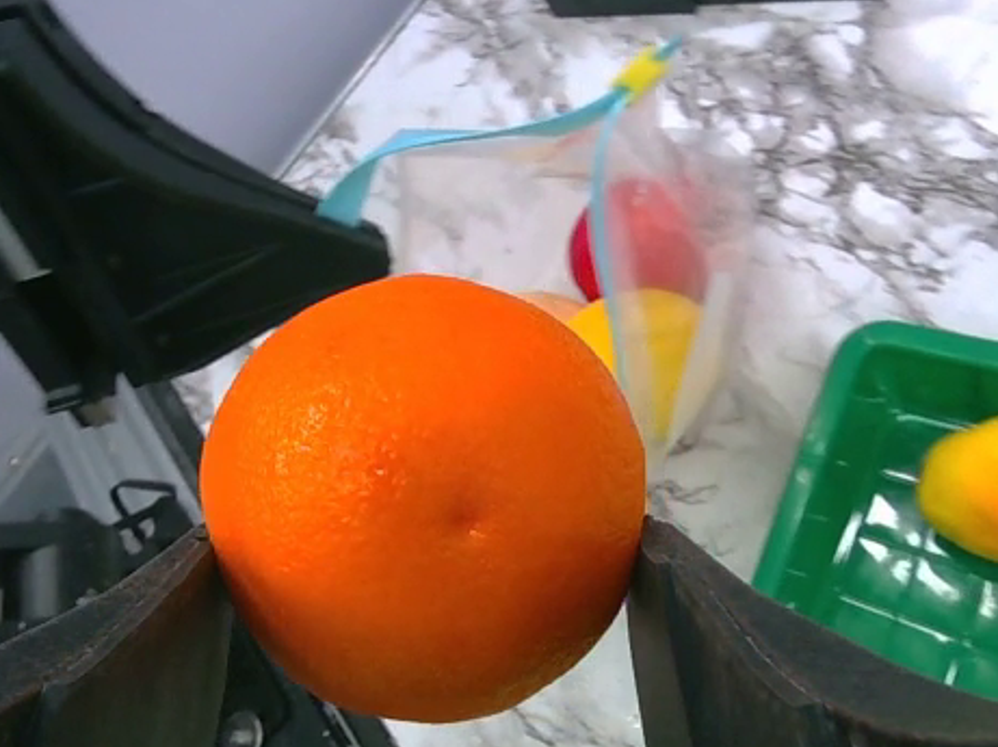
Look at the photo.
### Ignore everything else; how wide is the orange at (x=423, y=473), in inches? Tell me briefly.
Roughly 2.6 inches.

